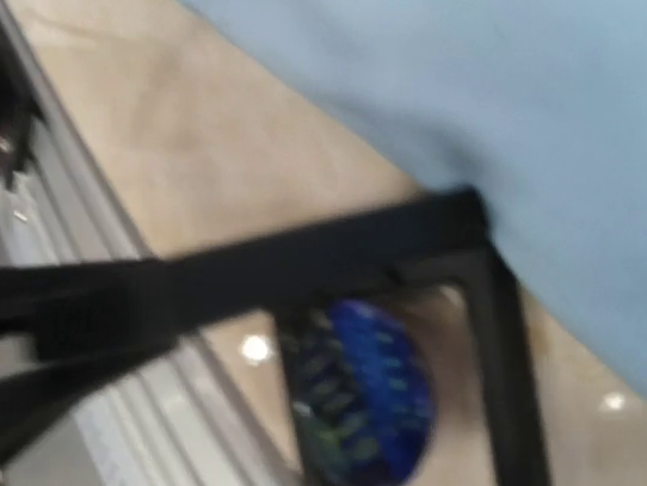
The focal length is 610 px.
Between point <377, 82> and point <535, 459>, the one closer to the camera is point <535, 459>.
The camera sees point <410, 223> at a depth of 10.7 cm.
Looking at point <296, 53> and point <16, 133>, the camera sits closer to point <296, 53>.
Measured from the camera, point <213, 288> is 9.5 cm away.
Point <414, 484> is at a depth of 13.7 cm.
